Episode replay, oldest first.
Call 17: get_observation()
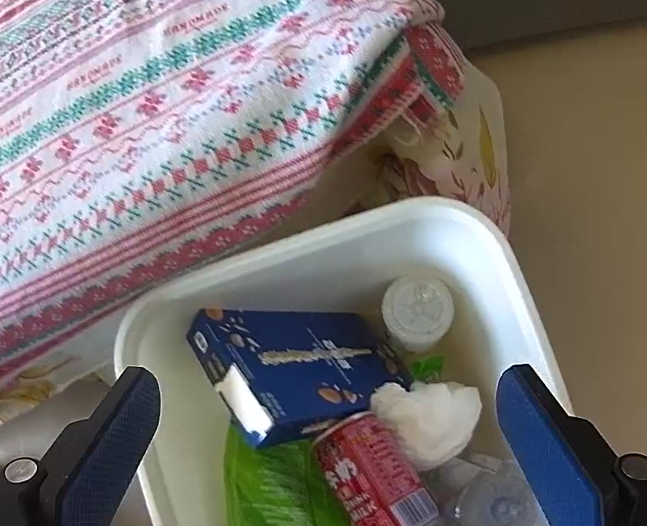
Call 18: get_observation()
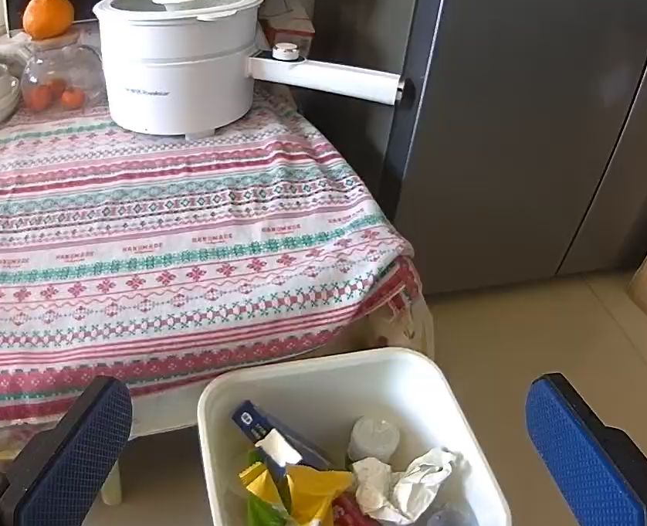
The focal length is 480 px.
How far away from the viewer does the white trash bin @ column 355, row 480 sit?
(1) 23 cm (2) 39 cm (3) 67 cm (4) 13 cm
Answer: 2
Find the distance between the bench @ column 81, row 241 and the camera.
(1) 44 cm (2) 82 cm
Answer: 1
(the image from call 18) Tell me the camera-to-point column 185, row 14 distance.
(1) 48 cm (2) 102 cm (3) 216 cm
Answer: 1
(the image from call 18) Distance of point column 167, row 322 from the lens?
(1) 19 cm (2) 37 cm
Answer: 2
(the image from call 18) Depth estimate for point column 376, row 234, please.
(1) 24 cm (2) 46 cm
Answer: 2
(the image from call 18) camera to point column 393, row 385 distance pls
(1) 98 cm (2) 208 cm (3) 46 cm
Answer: 3
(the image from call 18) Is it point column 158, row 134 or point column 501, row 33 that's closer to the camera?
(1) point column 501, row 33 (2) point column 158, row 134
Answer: 1
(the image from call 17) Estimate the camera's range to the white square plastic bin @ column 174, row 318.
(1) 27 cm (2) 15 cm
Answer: 1
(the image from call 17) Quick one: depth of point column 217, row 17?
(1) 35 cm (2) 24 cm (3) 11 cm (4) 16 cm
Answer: 2
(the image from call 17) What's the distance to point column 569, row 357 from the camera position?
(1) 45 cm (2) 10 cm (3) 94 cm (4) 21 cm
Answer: 1
